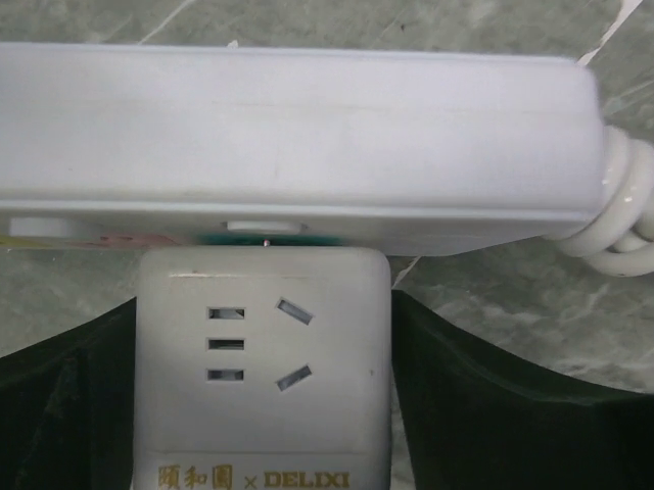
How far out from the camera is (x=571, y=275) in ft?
0.512

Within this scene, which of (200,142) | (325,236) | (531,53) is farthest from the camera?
(531,53)

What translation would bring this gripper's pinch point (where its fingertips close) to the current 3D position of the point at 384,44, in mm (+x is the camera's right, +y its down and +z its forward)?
(37, -89, 9)

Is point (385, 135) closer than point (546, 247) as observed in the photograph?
Yes

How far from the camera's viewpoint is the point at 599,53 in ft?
0.501

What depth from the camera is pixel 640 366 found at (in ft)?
0.511

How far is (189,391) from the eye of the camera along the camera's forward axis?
0.091m

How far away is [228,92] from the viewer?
2.87 inches

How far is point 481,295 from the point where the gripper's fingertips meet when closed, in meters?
0.071

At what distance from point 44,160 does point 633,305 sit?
175mm

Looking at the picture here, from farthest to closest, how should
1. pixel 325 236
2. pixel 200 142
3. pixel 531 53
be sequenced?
pixel 531 53 > pixel 325 236 > pixel 200 142

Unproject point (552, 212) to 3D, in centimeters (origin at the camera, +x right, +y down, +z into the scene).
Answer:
(3.8, -0.5, 7.8)

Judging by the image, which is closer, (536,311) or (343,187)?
(343,187)

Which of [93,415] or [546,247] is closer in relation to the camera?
[93,415]

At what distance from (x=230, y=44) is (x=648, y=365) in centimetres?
18.3

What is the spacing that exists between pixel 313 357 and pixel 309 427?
1.4 cm

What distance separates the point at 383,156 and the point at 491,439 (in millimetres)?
49

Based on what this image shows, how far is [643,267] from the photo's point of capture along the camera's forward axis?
114 mm

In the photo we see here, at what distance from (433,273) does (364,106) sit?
95 millimetres

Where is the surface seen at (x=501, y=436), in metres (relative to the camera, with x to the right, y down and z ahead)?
(0.026, 0.029, 0.070)

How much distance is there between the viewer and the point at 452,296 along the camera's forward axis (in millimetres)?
159

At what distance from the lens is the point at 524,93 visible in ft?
0.255

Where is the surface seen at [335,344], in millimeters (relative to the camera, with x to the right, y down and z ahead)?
(2, 21, 95)

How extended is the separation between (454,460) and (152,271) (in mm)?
73

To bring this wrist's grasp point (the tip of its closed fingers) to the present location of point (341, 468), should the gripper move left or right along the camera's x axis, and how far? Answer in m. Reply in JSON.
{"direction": "right", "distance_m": 0.020}

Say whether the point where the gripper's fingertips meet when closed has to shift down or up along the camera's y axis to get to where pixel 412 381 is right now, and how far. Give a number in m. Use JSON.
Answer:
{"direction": "down", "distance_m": 0.018}

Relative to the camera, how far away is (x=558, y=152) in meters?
0.078
